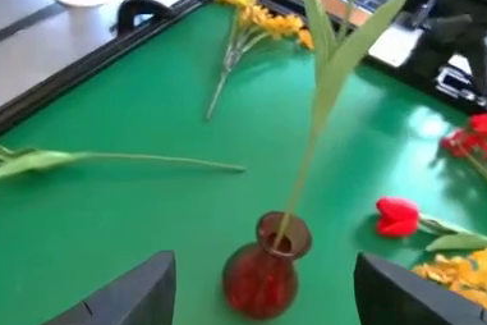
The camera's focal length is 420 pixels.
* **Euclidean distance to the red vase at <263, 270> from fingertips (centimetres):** 24
